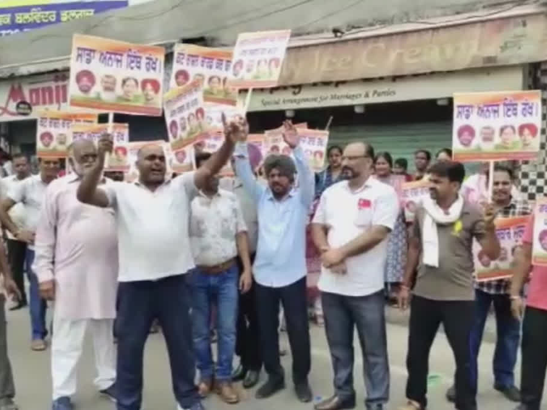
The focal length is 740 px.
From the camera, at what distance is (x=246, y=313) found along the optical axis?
5697mm

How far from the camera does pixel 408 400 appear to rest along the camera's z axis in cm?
485

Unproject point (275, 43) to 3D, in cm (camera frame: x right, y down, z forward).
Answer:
(1, -119, 545)

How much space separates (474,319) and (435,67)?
5851 mm

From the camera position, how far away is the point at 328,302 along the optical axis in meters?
4.90

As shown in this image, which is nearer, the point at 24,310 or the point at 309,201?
the point at 309,201

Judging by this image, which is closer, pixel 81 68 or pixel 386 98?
pixel 81 68

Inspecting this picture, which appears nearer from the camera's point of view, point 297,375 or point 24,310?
point 297,375

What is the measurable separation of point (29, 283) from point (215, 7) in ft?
26.8

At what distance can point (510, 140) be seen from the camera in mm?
4860

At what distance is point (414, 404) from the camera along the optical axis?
481 centimetres

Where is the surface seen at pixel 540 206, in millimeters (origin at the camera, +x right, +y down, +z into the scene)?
(1546, 11, 4228)

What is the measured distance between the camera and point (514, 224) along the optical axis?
4940mm

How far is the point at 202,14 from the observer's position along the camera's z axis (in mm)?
14006

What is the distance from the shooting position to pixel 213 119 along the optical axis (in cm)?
563

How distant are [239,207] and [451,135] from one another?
19.9ft

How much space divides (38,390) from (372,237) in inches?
113

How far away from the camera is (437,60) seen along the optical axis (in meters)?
9.85

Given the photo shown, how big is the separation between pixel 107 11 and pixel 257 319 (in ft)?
39.4

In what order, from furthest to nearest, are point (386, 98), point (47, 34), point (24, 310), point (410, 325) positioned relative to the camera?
point (47, 34), point (386, 98), point (24, 310), point (410, 325)

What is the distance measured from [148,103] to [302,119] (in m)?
7.65

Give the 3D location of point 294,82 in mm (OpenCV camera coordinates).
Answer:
(334, -1949, 11754)

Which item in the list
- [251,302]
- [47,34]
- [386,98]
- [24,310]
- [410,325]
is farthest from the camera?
[47,34]
